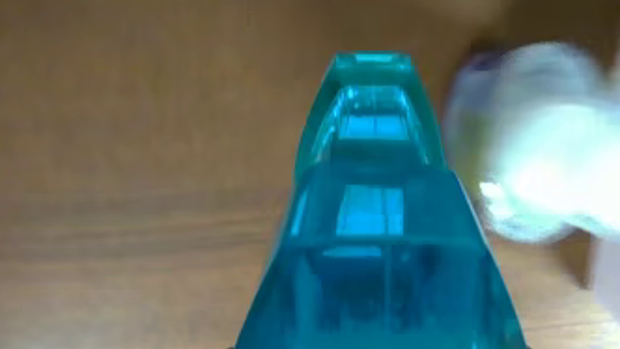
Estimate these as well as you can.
Prompt: Range to the surface at (178, 27)?
Response: Its depth is about 33.5 cm.

Prompt: How far does the camera sit from the surface at (169, 79)?
Response: Maybe 34.1 cm.

Prompt: Compute the depth of the surface at (535, 223) in camera coordinates.
Response: Its depth is about 23.8 cm.

Prompt: distance from the surface at (126, 140) to the surface at (535, 223)?
Response: Close to 22.4 cm.

Prompt: how far away is the surface at (126, 140) from the camera in this shot
Response: 34.9 cm or so.

Prompt: Camera-to-surface at (135, 200) range?
Response: I'd estimate 35.5 cm.

Prompt: What depth would a depth sensor at the camera report for the surface at (525, 140)?
Response: I'd say 22.3 cm.

Prompt: how far away is the surface at (615, 64) from the camera in this shot
Response: The surface at (615, 64) sits about 32.4 cm away.

